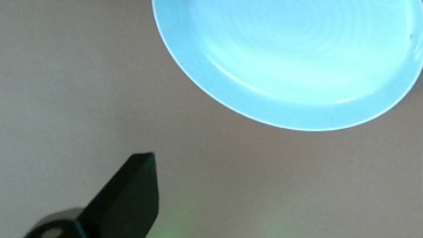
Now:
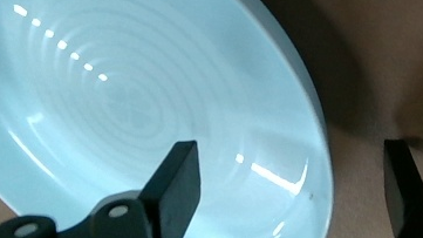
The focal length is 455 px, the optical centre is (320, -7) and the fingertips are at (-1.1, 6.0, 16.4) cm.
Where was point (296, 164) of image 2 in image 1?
[401, 17]
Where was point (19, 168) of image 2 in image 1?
[230, 88]
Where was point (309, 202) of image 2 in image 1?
[411, 40]
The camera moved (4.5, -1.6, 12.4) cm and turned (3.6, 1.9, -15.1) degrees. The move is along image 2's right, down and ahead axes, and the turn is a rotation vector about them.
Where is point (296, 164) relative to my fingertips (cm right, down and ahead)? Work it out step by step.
Match in image 1: (401, 17)
Lens distortion: small
Without the rotation = (401, 17) rotated by (-3.6, -1.9, 15.1) degrees = (373, 64)
Shift in y = 64 - 164 = -100 px
Pixels from centre = 64 - (-7) = 71 px
Depth = (focal length × move down - pixels from centre × move ahead) / shift = (455 × (-1.6) - 71 × 12.4) / (-100) = (-728 - 880.4) / (-100) = -1608.4 / (-100) = 16.1 cm
Right of the camera = (x - centre x) × depth / focal length = (296 - 320) × 16.1 / 455 = -0.8 cm
Down from the camera = (y - centre y) × depth / focal length = (164 - (-7)) × 16.1 / 455 = 6.1 cm
From the fingertips = (right, down, depth) - fingertips = (-0.8, 6.1, 16.1) - (-1.1, 6.0, 16.4) = (0.3, 0.1, -0.3) cm
Between the fingers? yes
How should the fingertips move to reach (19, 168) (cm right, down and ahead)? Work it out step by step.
Match in image 1: (230, 88)
Lens distortion: small
Without the rotation = (230, 88) rotated by (-3.6, -1.9, 15.1) degrees = (187, 89)
Shift in x = 187 - 19 = 168 px
Pixels from centre = 187 - 320 = -133 px
Depth = (focal length × move right - pixels from centre × move ahead) / shift = (455 × 4.5 - (-133) × 12.4) / 168 = (2047.5 - (-1649.2)) / 168 = 3696.7 / 168 = 22.0 cm
Right of the camera ≈ -14.8 cm
Down from the camera ≈ 8.6 cm
From the fingertips = (right, down, depth) - fingertips = (-14.8, 8.6, 22.0) - (-1.1, 6.0, 16.4) = (-13.7, 2.6, 5.6) cm
Between the fingers? no
